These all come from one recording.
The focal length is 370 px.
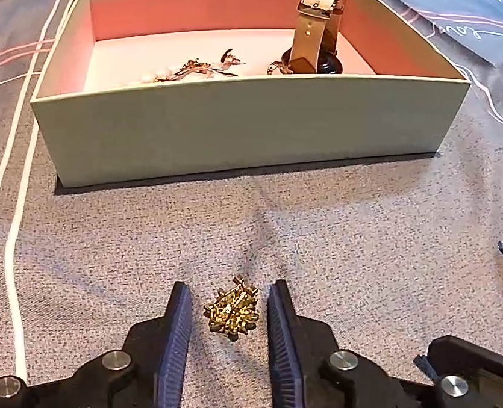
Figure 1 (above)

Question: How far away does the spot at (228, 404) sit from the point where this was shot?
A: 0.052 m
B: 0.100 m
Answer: B

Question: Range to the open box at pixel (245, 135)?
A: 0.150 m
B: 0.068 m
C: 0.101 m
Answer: A

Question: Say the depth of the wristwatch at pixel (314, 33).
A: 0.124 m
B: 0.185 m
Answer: B

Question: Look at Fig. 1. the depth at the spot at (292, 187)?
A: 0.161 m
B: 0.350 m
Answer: A

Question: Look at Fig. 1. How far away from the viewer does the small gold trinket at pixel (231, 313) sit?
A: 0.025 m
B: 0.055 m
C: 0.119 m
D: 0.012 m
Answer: C

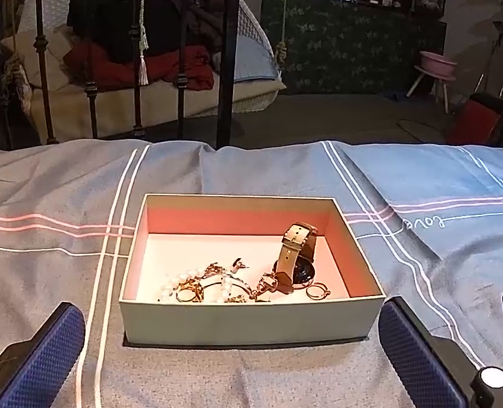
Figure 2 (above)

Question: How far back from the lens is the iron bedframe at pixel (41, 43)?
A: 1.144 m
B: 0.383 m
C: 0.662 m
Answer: C

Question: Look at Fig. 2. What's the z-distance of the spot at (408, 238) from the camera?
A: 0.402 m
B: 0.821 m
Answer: A

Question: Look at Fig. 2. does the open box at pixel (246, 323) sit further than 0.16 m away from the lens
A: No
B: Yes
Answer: B

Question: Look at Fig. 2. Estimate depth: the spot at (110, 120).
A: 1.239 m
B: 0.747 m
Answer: A

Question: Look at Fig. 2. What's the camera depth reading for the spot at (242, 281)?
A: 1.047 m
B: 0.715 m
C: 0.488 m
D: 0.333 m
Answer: D

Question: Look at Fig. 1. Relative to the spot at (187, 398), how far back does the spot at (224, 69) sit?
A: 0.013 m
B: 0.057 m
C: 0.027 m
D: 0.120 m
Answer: D

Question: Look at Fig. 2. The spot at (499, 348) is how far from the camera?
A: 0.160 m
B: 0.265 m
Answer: B

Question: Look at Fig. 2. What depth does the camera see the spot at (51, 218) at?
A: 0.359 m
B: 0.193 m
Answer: A

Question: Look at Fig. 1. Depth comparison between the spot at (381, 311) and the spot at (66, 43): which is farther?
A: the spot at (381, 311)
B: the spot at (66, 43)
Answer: B

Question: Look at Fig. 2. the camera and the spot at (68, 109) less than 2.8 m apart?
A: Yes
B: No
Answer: A

